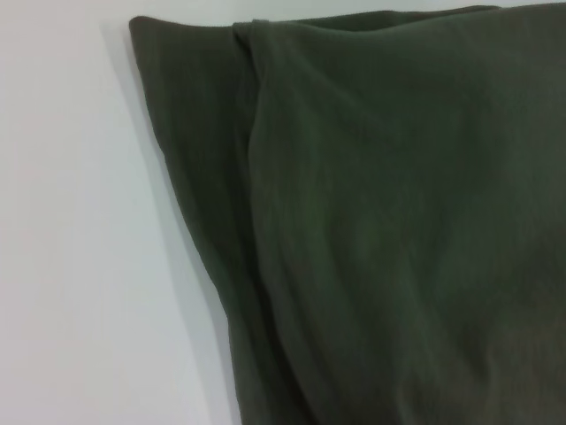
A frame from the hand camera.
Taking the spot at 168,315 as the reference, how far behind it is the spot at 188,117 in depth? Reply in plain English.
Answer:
Relative to the camera, the spot at 188,117 is deeper than the spot at 168,315 by 0.044m.
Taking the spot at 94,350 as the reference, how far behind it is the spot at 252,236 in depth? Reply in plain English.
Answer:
Relative to the camera, the spot at 252,236 is deeper than the spot at 94,350 by 0.038m.
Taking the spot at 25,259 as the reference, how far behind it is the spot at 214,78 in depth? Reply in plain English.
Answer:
Relative to the camera, the spot at 214,78 is deeper than the spot at 25,259 by 0.060m.
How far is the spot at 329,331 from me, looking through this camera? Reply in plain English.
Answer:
The distance between the lens and the spot at 329,331 is 0.221m.
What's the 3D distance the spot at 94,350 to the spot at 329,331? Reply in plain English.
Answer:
The real-world distance between the spot at 94,350 and the spot at 329,331 is approximately 0.091m.
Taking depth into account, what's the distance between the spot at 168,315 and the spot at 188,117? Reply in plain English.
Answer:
As the crow flies, the spot at 168,315 to the spot at 188,117 is 0.093m.
